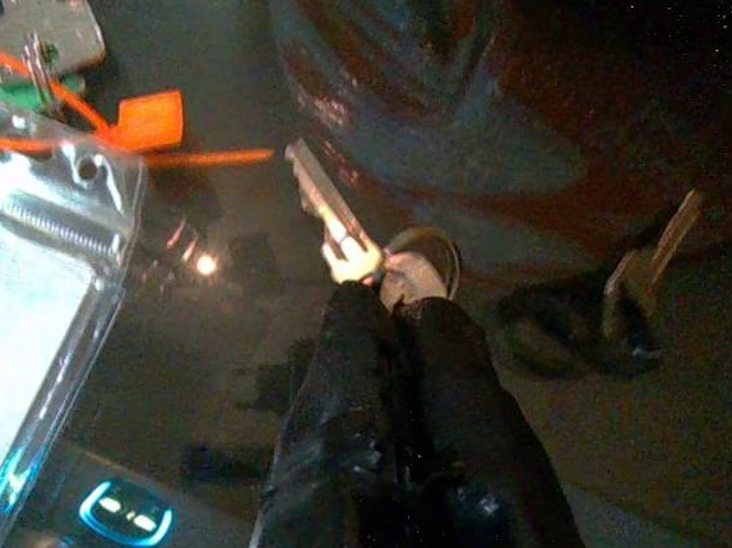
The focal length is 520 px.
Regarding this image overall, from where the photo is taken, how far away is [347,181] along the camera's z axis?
12.5cm

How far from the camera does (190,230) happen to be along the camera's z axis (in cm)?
11.8

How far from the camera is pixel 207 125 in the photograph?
0.12 metres

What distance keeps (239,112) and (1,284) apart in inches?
2.53

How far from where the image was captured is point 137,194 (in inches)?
4.18

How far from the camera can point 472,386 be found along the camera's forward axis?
0.220 feet

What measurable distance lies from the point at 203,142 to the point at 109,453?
0.238 ft

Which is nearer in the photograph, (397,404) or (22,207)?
(397,404)

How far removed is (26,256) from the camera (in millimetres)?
107

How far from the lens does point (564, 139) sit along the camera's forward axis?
0.14 m

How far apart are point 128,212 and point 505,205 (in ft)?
0.29

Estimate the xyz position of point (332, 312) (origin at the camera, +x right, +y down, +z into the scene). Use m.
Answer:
(-0.006, 0.007, 0.093)

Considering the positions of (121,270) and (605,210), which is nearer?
(121,270)

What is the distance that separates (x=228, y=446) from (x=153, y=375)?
0.074 ft

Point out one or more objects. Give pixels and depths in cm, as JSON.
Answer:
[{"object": "small silver key", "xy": [334, 212], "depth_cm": 11.7}]

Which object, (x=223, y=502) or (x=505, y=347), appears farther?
(x=505, y=347)

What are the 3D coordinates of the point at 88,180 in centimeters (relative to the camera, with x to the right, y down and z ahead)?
(-5.9, -2.0, 10.8)

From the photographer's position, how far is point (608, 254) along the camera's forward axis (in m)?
0.13
